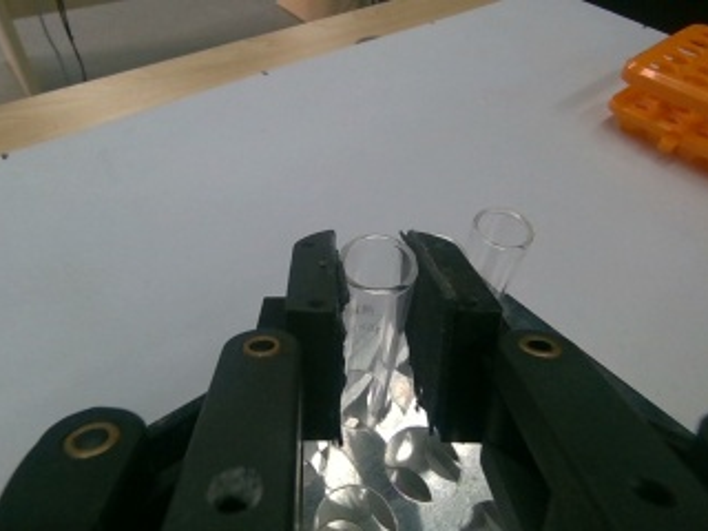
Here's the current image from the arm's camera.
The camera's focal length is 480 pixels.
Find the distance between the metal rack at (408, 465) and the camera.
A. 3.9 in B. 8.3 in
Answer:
A
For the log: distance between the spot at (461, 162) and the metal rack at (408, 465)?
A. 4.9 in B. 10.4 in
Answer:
B
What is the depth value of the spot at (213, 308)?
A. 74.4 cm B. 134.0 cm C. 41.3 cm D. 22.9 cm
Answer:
D
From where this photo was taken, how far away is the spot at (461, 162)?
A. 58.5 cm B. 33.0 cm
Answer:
B
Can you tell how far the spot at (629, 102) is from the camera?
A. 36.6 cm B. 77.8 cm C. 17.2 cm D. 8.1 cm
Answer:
A
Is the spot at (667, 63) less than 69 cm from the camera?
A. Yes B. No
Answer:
A
